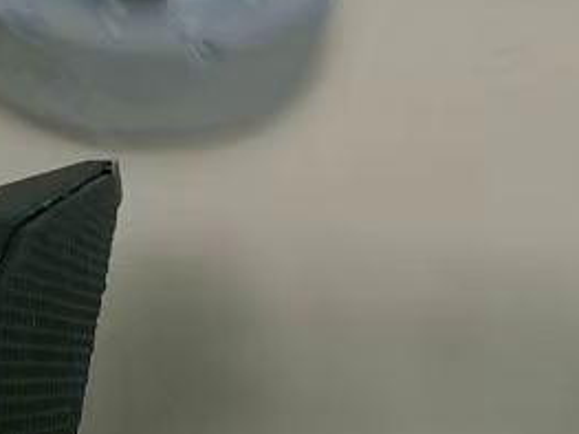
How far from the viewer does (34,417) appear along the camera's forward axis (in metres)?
0.077

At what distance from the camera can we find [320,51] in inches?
7.99

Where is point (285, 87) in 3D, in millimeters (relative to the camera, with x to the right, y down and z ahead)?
(-1, -28, 188)

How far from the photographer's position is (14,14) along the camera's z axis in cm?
16.2

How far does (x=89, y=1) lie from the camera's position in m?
0.167

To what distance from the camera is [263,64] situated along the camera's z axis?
178mm

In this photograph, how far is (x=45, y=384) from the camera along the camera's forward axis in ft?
0.262

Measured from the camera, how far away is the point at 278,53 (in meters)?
0.179

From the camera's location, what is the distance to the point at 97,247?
9.7 centimetres

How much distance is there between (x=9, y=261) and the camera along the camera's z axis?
73mm
